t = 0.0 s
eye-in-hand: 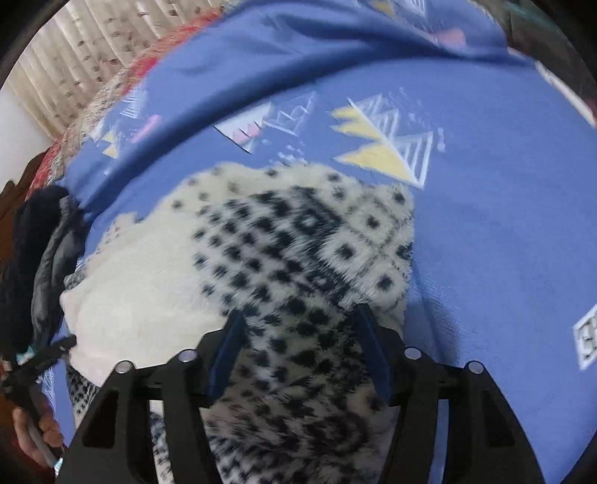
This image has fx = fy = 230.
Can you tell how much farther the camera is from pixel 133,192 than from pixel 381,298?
18.2 cm
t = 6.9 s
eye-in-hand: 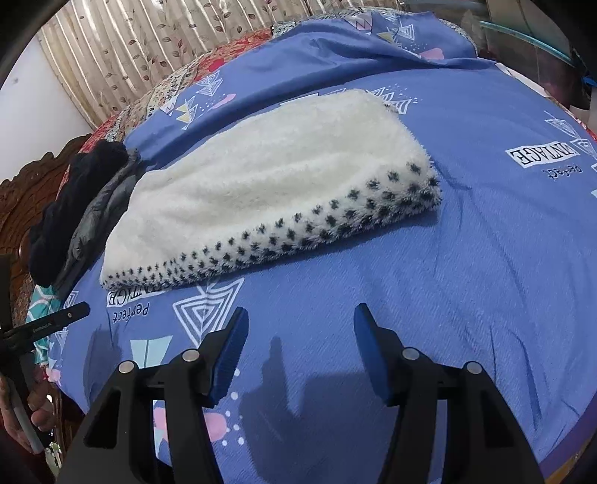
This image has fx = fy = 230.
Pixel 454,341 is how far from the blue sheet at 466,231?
8.9 cm
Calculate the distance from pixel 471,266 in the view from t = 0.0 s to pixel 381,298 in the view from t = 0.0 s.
6.2 cm
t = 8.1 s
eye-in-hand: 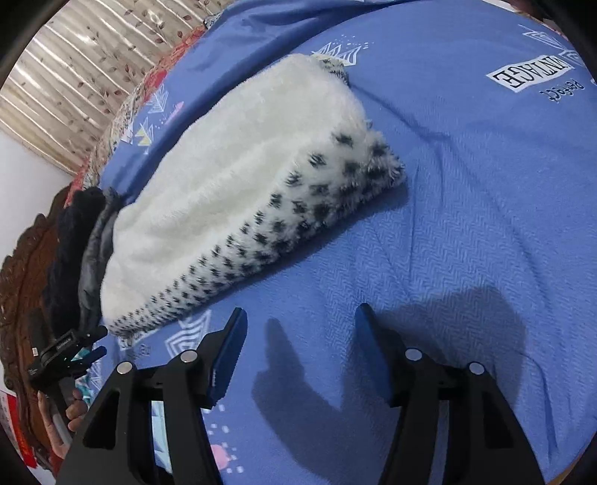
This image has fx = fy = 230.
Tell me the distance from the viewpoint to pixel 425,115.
13.0 cm
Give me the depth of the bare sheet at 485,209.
9.2 cm
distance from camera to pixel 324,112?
11.3 cm
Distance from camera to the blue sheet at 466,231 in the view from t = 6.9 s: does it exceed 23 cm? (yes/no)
no
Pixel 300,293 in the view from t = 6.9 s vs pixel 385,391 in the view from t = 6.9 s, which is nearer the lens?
pixel 385,391 in the view from t = 6.9 s
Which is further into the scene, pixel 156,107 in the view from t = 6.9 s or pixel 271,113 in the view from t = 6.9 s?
pixel 156,107 in the view from t = 6.9 s
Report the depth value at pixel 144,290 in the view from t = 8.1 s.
21.6 cm
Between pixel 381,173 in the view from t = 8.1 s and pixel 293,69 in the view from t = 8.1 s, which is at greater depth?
pixel 293,69 in the view from t = 8.1 s
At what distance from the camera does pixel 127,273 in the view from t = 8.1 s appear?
23.6 cm
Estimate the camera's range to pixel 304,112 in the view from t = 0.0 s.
22.3 cm
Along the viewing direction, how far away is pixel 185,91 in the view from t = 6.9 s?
47.9 cm
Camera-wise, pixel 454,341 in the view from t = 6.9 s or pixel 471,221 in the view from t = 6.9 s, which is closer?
pixel 454,341 in the view from t = 6.9 s
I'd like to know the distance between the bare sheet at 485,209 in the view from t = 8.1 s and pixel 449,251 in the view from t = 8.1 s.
3.4 cm
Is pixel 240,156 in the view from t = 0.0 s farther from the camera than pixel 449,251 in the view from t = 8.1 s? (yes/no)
yes
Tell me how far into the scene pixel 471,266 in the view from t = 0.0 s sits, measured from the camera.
10.9 cm
